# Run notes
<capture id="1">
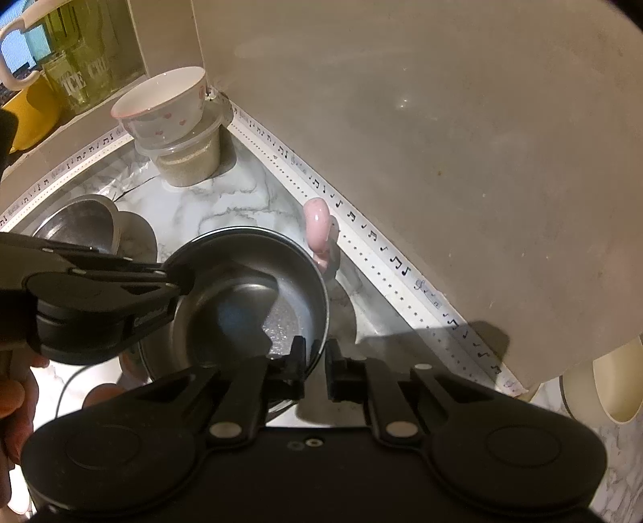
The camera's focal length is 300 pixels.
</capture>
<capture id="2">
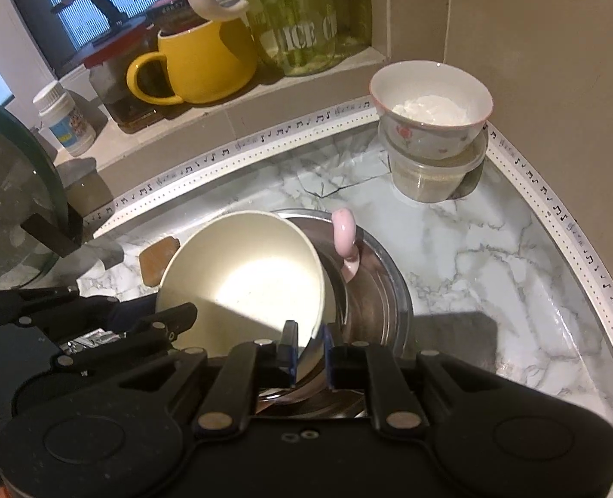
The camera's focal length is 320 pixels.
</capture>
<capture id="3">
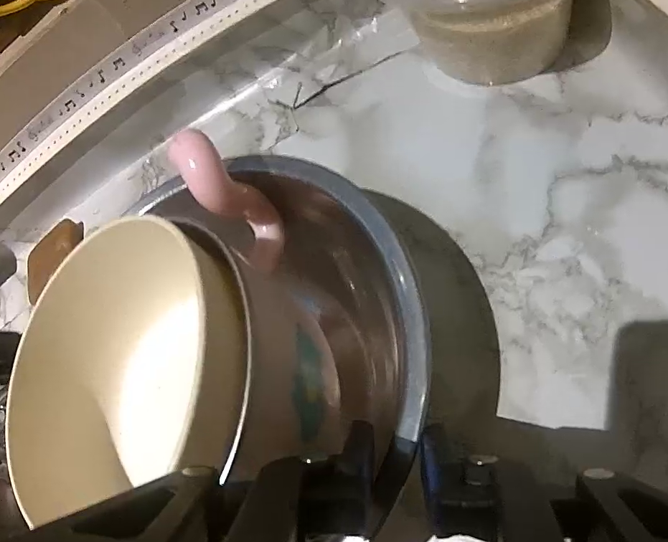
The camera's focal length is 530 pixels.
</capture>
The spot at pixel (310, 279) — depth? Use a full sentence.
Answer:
Along the camera's viewing axis, the spot at pixel (310, 279) is 17.5 centimeters out.
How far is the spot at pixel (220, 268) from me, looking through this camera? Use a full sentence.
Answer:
The distance between the lens and the spot at pixel (220, 268) is 13.5 centimeters.
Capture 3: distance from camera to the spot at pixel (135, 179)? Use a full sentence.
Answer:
The estimated depth of the spot at pixel (135, 179) from the camera is 34.5 centimeters.
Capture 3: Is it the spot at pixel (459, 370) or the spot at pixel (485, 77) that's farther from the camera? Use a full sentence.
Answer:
Between the spot at pixel (485, 77) and the spot at pixel (459, 370), the one that lies farther from the camera is the spot at pixel (485, 77).
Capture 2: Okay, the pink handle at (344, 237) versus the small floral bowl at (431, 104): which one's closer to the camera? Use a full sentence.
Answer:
Of the two, the pink handle at (344, 237) and the small floral bowl at (431, 104), the one nearest the camera is the pink handle.
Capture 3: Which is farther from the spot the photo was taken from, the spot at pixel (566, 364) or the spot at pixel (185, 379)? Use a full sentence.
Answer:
Between the spot at pixel (566, 364) and the spot at pixel (185, 379), the object deeper in the scene is the spot at pixel (566, 364).
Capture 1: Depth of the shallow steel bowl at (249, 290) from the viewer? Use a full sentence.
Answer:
The z-distance from the camera to the shallow steel bowl at (249, 290) is 19.6 centimeters.
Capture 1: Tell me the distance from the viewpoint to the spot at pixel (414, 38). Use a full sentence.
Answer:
The z-distance from the camera to the spot at pixel (414, 38) is 8.9 centimeters.
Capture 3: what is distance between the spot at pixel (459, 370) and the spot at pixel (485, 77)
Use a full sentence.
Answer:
Measured point to point, the spot at pixel (459, 370) and the spot at pixel (485, 77) are 15.1 centimeters apart.
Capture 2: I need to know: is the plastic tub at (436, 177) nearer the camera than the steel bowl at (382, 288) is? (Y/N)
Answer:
N
